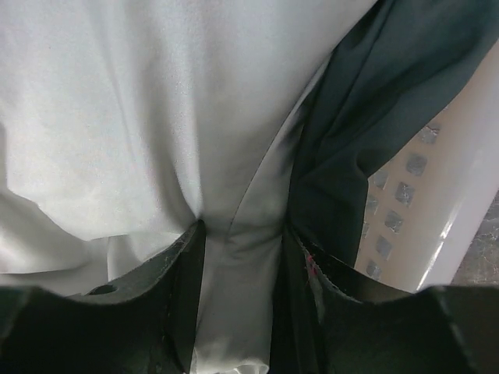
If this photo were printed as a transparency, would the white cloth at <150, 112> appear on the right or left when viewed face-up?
Left
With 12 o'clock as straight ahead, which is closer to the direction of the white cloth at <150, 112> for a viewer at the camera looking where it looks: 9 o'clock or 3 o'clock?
9 o'clock
